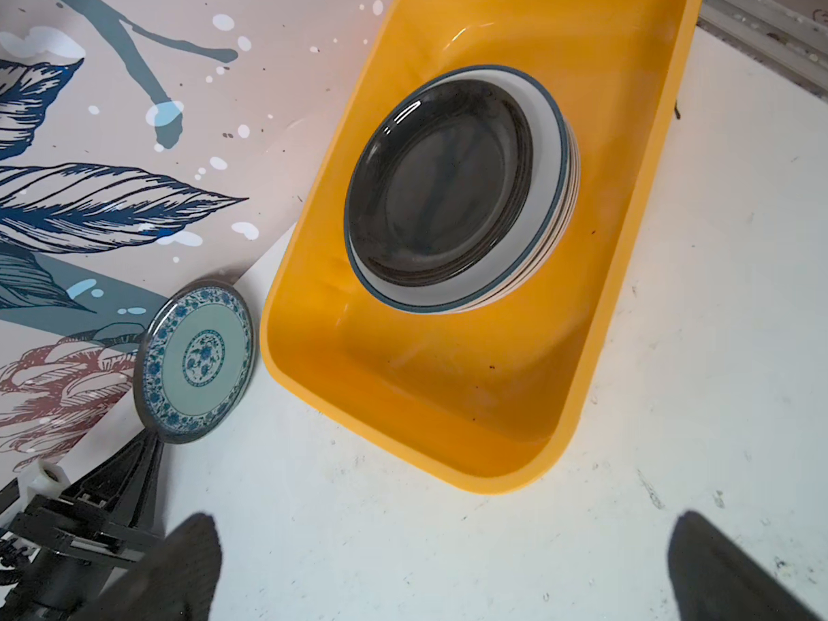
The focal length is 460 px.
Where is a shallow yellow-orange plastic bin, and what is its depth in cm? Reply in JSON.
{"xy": [577, 3], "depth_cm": 36.4}
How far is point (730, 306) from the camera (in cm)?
26.7
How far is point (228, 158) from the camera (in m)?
0.43
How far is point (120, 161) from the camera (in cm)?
38.9
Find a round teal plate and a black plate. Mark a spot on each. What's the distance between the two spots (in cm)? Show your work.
Round teal plate: at (195, 363), depth ≈ 47.0 cm
Black plate: at (444, 167), depth ≈ 33.7 cm
Difference in the image plane ≈ 30.0 cm
Depth difference = 47.0 - 33.7 = 13.3 cm
Distance = sqrt(difference in the image plane^2 + depth difference^2) = sqrt(30.0^2 + 13.3^2) = 32.8 cm
